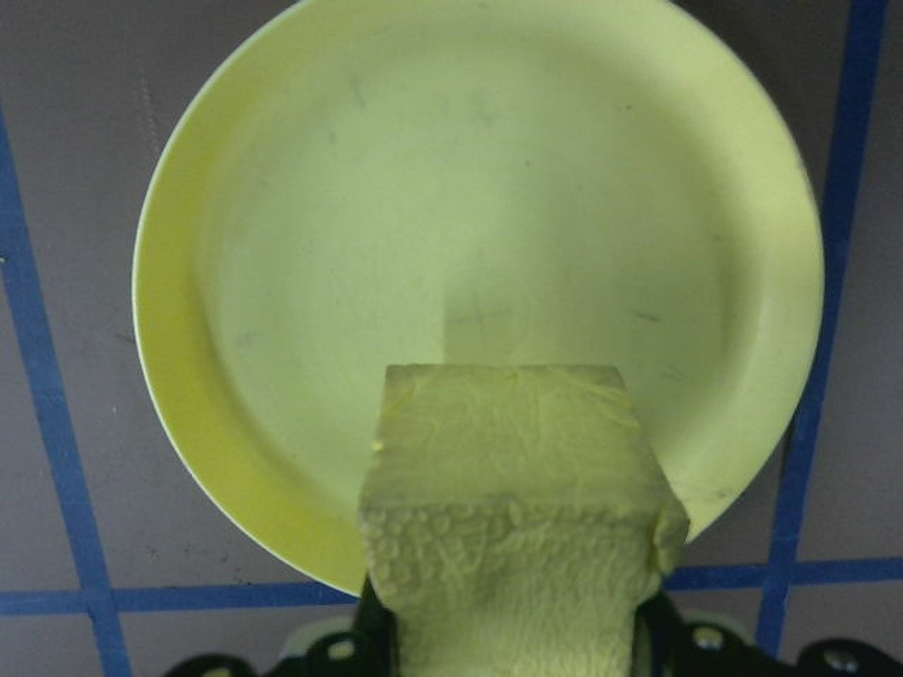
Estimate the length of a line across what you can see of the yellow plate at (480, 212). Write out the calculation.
Real span ≈ 18.4 cm
Edges: (133, 296), (820, 296)
Span in the image = 820 - 133 = 687 px
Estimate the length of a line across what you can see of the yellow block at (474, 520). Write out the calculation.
Real span ≈ 6.0 cm
Edges: (359, 520), (689, 520)
Span in the image = 689 - 359 = 330 px
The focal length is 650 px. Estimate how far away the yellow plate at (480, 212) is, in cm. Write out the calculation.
Distance = focal length * real span / span in the image = 650 * 18.4 / 687 = 17.4 cm
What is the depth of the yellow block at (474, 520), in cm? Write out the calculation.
Distance = focal length * real span / span in the image = 650 * 6.0 / 330 = 11.8 cm
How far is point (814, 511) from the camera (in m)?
0.222
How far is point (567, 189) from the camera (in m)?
0.181
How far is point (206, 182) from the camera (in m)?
0.171
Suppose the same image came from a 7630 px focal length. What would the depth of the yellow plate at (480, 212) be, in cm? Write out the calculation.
Distance = focal length * real span / span in the image = 7630 * 18.4 / 687 = 204.4 cm
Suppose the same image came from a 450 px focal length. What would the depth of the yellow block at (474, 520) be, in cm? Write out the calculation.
Distance = focal length * real span / span in the image = 450 * 6.0 / 330 = 8.2 cm
